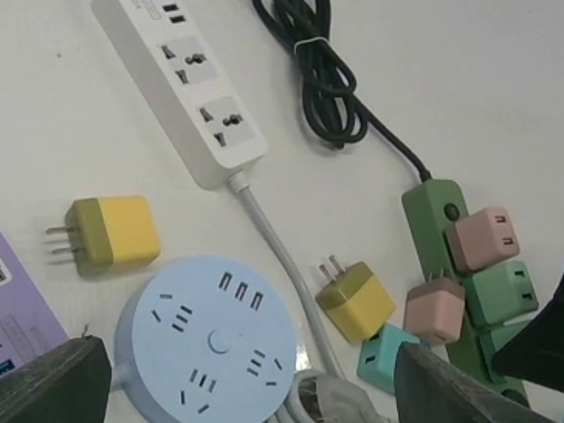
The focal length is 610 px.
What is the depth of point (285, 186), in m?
0.459
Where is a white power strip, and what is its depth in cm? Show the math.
Location: (146, 20)
Edges: (143, 91), (210, 50)
Apparent size = sqrt((210 - 143)^2 + (91 - 50)^2) = 79 px
Real size ≈ 5.5 cm
Distance = focal length * real size / apparent size = 610 * 5.5 / 79 = 42.5 cm
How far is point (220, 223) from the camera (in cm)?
41.7
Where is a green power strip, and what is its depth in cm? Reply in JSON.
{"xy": [436, 203], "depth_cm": 50.1}
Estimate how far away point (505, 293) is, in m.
0.445
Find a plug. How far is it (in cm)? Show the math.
Location: (357, 301)
Edges: (327, 315), (375, 276)
Apparent size = sqrt((375 - 327)^2 + (315 - 276)^2) = 62 px
Real size ≈ 4.5 cm
Distance = focal length * real size / apparent size = 610 * 4.5 / 62 = 44.3 cm
